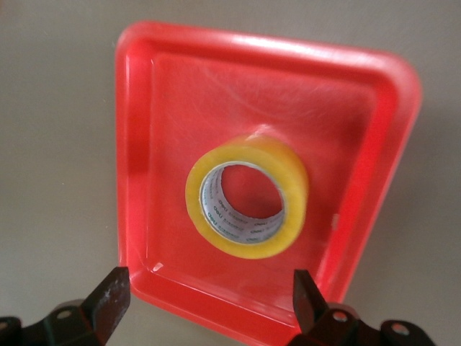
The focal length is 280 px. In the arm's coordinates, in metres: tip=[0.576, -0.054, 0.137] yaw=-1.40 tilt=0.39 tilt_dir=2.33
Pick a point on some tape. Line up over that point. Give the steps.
Tape: pixel (242, 236)
Spot straight below the gripper: (265, 188)
Error right in the picture ≈ -0.015 m
Error up in the picture ≈ -0.038 m
Picture right, in the arm's axes = (cos(yaw), sin(yaw)) = (cos(-1.40), sin(-1.40)) = (0.170, -0.985)
Picture up, in the arm's axes = (-sin(yaw), cos(yaw)) = (0.985, 0.170)
Move = error right · picture right + error up · picture up = -0.015 · (0.170, -0.985) + (-0.038) · (0.985, 0.170) = (-0.040, 0.008) m
New position = tip + move = (0.576, -0.054) + (-0.040, 0.008) = (0.536, -0.046) m
Distance to move = √((-0.040)² + 0.008²) = 0.041 m
Lined up before the move (within 0.02 m)? 0.041 ≥ 0.02, so no
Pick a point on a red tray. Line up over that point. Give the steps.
Red tray: pixel (341, 104)
Spot straight below the gripper: (265, 188)
Error right in the picture ≈ 0.066 m
Error up in the picture ≈ 0.086 m
Picture right, in the arm's axes = (cos(yaw), sin(yaw)) = (cos(-1.40), sin(-1.40)) = (0.170, -0.985)
Picture up, in the arm's axes = (-sin(yaw), cos(yaw)) = (0.985, 0.170)
Move = error right · picture right + error up · picture up = 0.066 · (0.170, -0.985) + 0.086 · (0.985, 0.170) = (0.096, -0.050) m
New position = tip + move = (0.576, -0.054) + (0.096, -0.050) = (0.672, -0.104) m
Distance to move = √(0.096² + (-0.050)²) = 0.108 m
Lined up before the move (within 0.02 m)? 0.108 ≥ 0.02, so no
